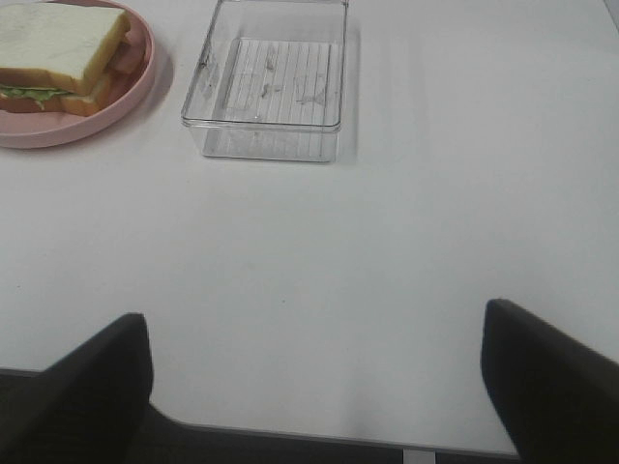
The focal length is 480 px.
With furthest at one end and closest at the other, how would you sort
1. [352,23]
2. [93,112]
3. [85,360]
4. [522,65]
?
1. [352,23]
2. [522,65]
3. [93,112]
4. [85,360]

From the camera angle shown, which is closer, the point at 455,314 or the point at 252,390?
the point at 252,390

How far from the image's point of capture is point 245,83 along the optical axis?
0.482m

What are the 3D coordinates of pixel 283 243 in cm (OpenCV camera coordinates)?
(-2.0, 2.3, 37.6)

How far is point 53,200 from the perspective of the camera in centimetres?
40.4

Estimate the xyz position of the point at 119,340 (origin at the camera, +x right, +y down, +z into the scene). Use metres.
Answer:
(-0.040, 0.026, 0.102)

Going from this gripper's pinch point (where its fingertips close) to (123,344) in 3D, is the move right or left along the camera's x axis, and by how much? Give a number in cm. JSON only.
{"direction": "left", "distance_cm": 3.9}

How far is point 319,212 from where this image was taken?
392 millimetres

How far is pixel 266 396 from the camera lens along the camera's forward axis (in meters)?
0.311

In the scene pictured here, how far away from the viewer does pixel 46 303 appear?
1.151 ft

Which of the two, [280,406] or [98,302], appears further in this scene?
[98,302]

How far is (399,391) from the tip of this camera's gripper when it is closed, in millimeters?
217

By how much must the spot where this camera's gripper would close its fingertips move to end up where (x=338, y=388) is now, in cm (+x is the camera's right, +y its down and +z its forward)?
(1.9, 8.1, 19.3)

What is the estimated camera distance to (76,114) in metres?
0.450

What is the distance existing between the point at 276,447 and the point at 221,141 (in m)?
0.240

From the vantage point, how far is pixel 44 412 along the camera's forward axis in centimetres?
7.6

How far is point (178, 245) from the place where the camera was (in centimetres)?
37.7

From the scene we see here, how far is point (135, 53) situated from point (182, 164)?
13.2 cm

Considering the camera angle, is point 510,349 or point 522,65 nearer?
point 510,349

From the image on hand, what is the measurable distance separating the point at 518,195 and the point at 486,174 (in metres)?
0.032

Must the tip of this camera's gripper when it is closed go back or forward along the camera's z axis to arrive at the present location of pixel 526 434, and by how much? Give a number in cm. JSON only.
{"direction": "back", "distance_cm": 1.9}

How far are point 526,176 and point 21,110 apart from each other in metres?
0.455

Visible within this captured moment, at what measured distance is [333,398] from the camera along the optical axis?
310 millimetres

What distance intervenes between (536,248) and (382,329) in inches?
5.43

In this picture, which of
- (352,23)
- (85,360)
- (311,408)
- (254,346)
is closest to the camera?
(85,360)

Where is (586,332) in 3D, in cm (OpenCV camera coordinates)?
(18.9, 8.1, 33.4)
